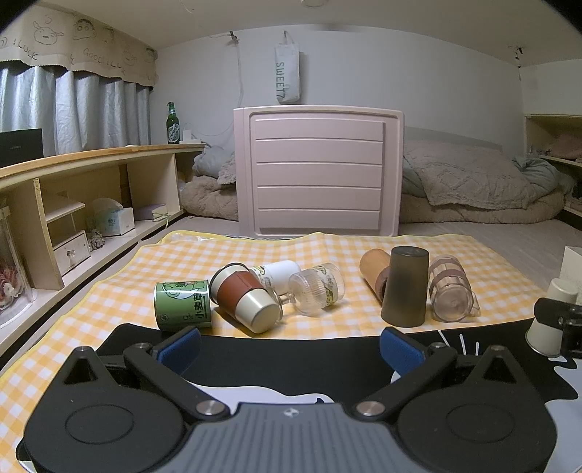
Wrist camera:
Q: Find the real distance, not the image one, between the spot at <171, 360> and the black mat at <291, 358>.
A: 10.1 inches
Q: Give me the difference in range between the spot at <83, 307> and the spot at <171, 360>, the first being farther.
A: 11.3 inches
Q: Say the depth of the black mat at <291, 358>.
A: 13.3 inches
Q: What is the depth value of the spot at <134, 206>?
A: 42.3 inches
